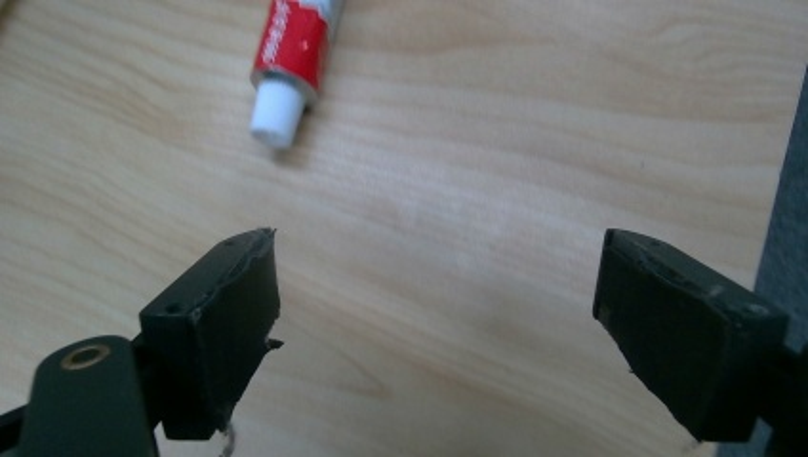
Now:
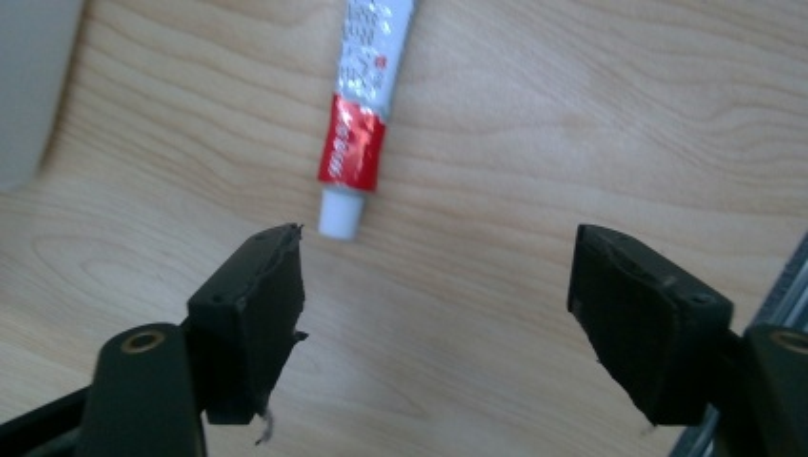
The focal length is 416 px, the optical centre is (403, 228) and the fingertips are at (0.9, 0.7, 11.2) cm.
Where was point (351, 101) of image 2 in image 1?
out of view
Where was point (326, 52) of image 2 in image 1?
out of view
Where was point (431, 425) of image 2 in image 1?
[392, 407]
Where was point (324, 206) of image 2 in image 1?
[258, 102]
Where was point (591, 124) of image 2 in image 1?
[539, 41]
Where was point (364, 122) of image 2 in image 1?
[303, 13]
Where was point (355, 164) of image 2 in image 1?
[293, 48]
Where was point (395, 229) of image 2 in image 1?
[339, 149]
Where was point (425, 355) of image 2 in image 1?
[381, 302]
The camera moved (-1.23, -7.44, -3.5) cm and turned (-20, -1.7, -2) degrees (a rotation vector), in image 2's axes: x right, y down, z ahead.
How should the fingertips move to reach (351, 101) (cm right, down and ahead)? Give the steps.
In image 1: out of view, so can't triangulate
Estimated depth ≈ 13.4 cm
Right of the camera = (x - centre x) * depth / focal length = (351 - 403) * 13.4 / 416 = -1.7 cm
Down from the camera = (y - centre y) * depth / focal length = (101 - 228) * 13.4 / 416 = -4.1 cm
Offset = (right, down, depth) - fingertips = (-1.7, -4.1, 13.4) - (0.9, 0.7, 11.2) = (-2.6, -4.8, 2.2) cm
Between the fingers? no
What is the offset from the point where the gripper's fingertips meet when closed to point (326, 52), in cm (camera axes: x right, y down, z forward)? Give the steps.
In image 1: out of view, so can't triangulate
Estimated depth ≈ 14.9 cm
Right of the camera = (x - centre x) * depth / focal length = (326 - 403) * 14.9 / 416 = -2.8 cm
Down from the camera = (y - centre y) * depth / focal length = (52 - 228) * 14.9 / 416 = -6.3 cm
Offset = (right, down, depth) - fingertips = (-2.8, -6.3, 14.9) - (0.9, 0.7, 11.2) = (-3.7, -7.0, 3.7) cm
Between the fingers? no
